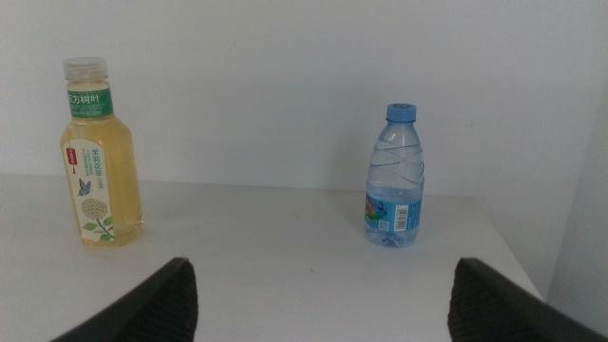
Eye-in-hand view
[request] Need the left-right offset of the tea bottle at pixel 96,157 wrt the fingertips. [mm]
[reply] 221 millimeters left, roughly.
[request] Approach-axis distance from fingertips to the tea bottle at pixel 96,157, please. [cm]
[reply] Still 32.1 centimeters.
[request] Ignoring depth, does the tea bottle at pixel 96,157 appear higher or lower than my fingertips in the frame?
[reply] In the frame, the tea bottle at pixel 96,157 appears higher than the fingertips.
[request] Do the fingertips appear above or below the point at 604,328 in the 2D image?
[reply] In the 2D image, the fingertips are above the point at 604,328.
